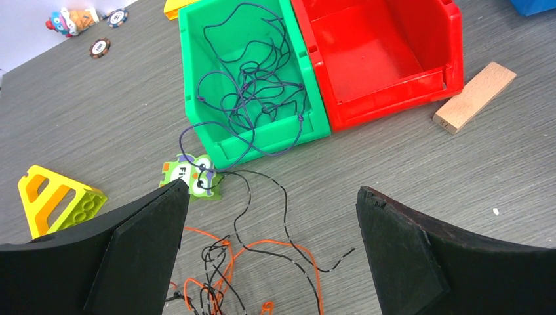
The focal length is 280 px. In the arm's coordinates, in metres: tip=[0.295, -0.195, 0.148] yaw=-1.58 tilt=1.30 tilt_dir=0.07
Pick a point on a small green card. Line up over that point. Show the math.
Small green card: pixel (191, 176)
Spot straight below the gripper: (312, 233)
Gap right in the picture ≈ -0.125 m
Gap up in the picture ≈ 0.063 m
Picture right, in the arm's axes = (cos(yaw), sin(yaw)) = (cos(-1.58), sin(-1.58)) = (-0.009, -1.000)
Picture up, in the arm's axes = (-sin(yaw), cos(yaw)) = (1.000, -0.009)
Move = gap right × picture right + gap up × picture up = -0.125 × (-0.009, -1.000) + 0.063 × (1.000, -0.009) = (0.064, 0.124) m
New position = tip + move = (0.295, -0.195) + (0.064, 0.124) = (0.359, -0.071) m
Distance to move = √(0.064² + 0.124²) = 0.140 m
Lined up before the move (within 0.02 m)? 0.140 ≥ 0.02, so no
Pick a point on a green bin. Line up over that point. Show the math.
Green bin: pixel (197, 59)
Spot straight below the gripper: (312, 233)
Gap right in the picture ≈ -0.101 m
Gap up in the picture ≈ 0.171 m
Picture right, in the arm's axes = (cos(yaw), sin(yaw)) = (cos(-1.58), sin(-1.58)) = (-0.009, -1.000)
Picture up, in the arm's axes = (-sin(yaw), cos(yaw)) = (1.000, -0.009)
Move = gap right × picture right + gap up × picture up = -0.101 × (-0.009, -1.000) + 0.171 × (1.000, -0.009) = (0.172, 0.099) m
New position = tip + move = (0.295, -0.195) + (0.172, 0.099) = (0.467, -0.096) m
Distance to move = √(0.172² + 0.099²) = 0.198 m
Lined up before the move (within 0.02 m)? 0.198 ≥ 0.02, so no
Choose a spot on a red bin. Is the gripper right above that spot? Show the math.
Red bin: pixel (393, 65)
Spot straight below the gripper: (312, 233)
Gap right in the picture ≈ 0.099 m
Gap up in the picture ≈ 0.170 m
Picture right, in the arm's axes = (cos(yaw), sin(yaw)) = (cos(-1.58), sin(-1.58)) = (-0.009, -1.000)
Picture up, in the arm's axes = (-sin(yaw), cos(yaw)) = (1.000, -0.009)
Move = gap right × picture right + gap up × picture up = 0.099 × (-0.009, -1.000) + 0.170 × (1.000, -0.009) = (0.169, -0.101) m
New position = tip + move = (0.295, -0.195) + (0.169, -0.101) = (0.464, -0.296) m
Distance to move = √(0.169² + (-0.101)²) = 0.197 m
Lined up (within 0.02 m)? 0.197 ≥ 0.02, so no
